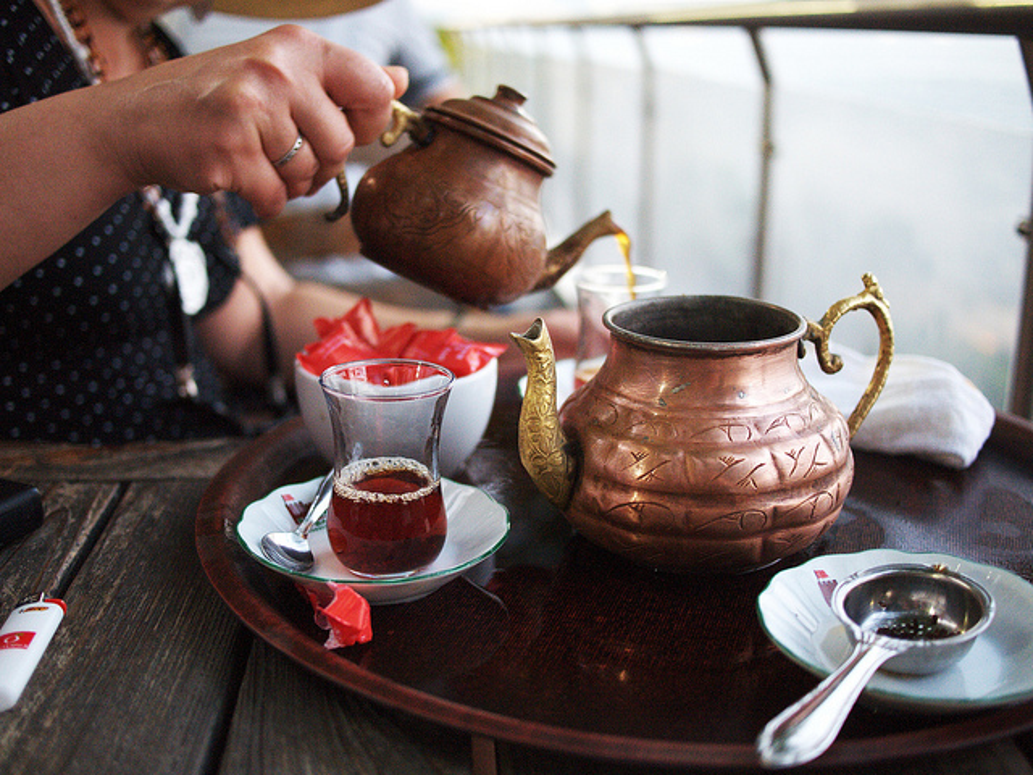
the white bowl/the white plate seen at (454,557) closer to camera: The white plate
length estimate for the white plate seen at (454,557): 117 millimeters
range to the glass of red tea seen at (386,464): 581 millimeters
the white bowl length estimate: 96 millimeters
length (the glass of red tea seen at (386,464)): 93 millimeters
